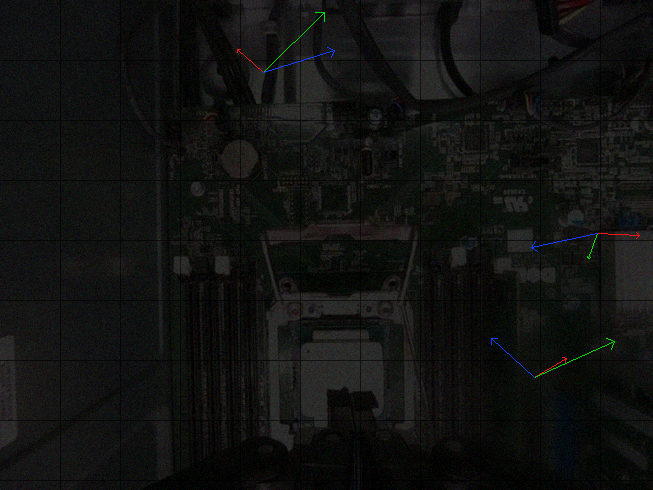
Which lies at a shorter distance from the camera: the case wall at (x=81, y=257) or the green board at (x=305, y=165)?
the case wall
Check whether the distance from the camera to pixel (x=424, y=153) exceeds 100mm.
yes
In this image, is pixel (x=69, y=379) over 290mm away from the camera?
no
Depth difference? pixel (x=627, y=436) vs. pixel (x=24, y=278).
approx. 40mm
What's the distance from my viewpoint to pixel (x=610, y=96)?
approx. 207mm
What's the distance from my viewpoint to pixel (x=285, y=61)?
approx. 227mm
